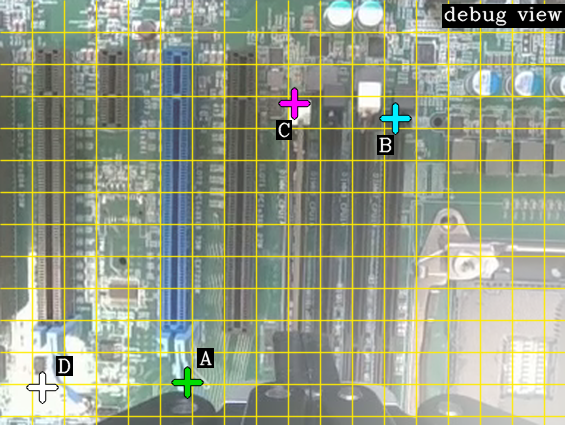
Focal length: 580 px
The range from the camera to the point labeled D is 7.9 in.
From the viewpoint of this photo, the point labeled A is 7.6 in away.
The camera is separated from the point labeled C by 6.7 in.
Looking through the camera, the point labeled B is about 6.7 in away.
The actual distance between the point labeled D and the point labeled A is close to 2.1 in.
